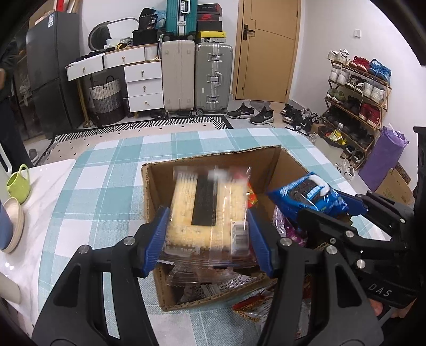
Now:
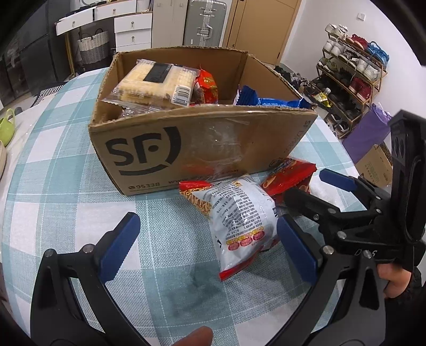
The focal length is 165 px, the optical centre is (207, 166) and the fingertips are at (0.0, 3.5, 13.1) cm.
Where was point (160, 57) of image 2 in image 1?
[198, 161]
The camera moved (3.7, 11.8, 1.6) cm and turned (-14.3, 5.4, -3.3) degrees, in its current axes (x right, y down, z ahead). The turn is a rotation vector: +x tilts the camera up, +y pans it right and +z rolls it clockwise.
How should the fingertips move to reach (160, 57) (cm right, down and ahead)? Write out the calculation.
Match in image 1: (198, 161)
Lens distortion: too large to triangulate
Estimated depth ≈ 20.8 cm
Right of the camera ≈ -7.4 cm
Down from the camera ≈ -17.2 cm
From the fingertips = (right, down, depth) - fingertips = (-7.4, -17.2, 20.8) - (0.0, 3.5, 13.1) = (-7.4, -20.7, 7.7) cm
Would the fingertips close on that exact spot? no
